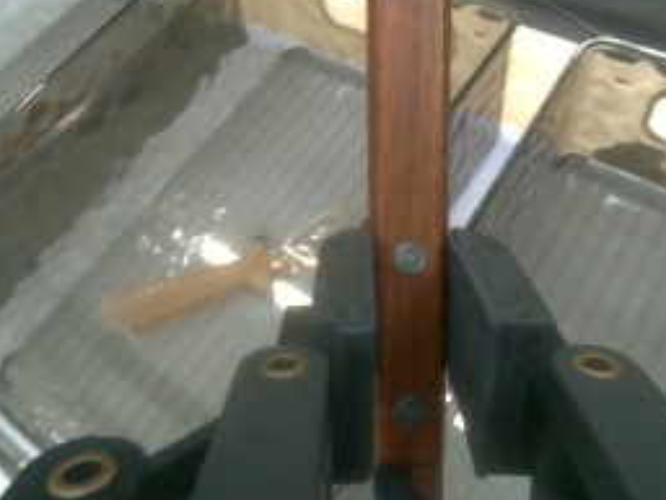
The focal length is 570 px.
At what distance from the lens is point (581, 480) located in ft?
0.20

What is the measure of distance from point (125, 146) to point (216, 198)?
54mm

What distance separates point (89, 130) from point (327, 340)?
243 millimetres

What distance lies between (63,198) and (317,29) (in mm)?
176

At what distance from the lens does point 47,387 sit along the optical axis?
28.1 cm

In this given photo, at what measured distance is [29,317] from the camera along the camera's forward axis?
298 mm

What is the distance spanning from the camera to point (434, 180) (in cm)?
8.5

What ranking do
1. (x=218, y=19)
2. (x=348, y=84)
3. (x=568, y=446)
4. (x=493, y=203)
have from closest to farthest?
1. (x=568, y=446)
2. (x=493, y=203)
3. (x=218, y=19)
4. (x=348, y=84)

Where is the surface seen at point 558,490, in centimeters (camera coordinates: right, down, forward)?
(2.7, 2.9, 6.6)

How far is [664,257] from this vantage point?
259 mm

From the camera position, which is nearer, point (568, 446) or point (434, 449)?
point (568, 446)

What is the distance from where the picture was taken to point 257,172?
323 millimetres

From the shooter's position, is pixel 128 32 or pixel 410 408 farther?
pixel 128 32

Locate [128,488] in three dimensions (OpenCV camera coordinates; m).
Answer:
(-0.020, 0.023, 0.055)

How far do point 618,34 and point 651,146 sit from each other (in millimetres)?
1168

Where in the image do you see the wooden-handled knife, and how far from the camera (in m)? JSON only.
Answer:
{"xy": [408, 107], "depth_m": 0.085}

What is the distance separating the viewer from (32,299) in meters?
0.29

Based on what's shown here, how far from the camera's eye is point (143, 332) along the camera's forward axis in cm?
28.6
